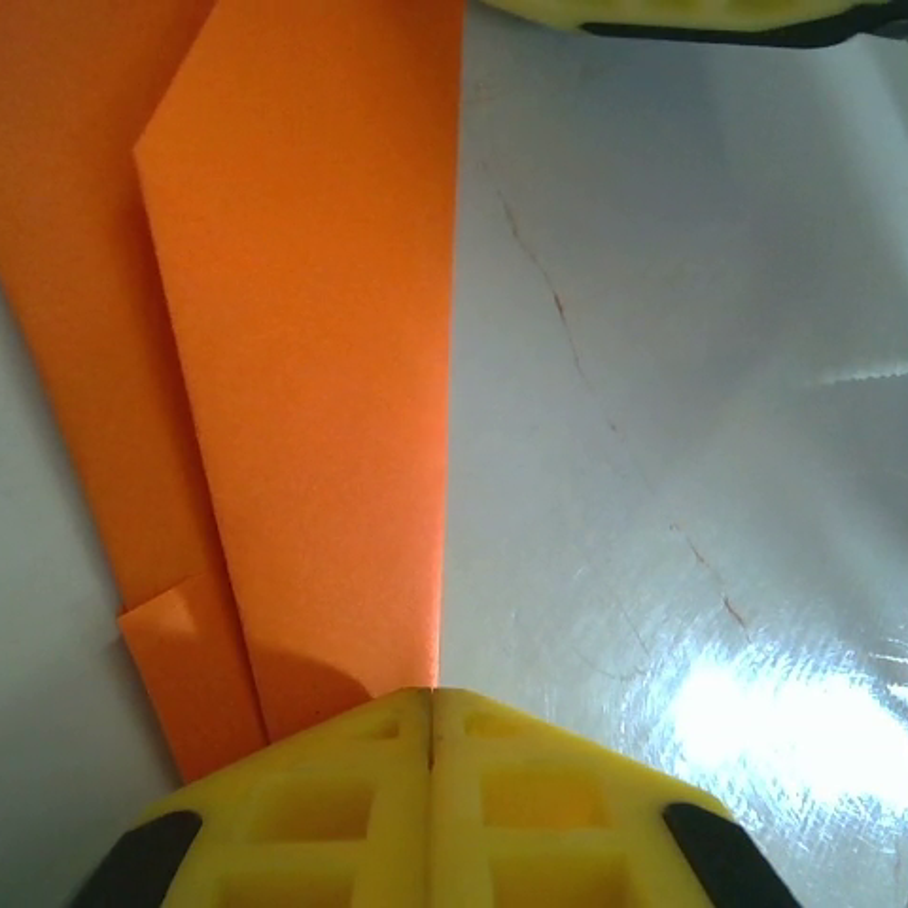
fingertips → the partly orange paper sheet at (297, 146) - 7.2 centimetres
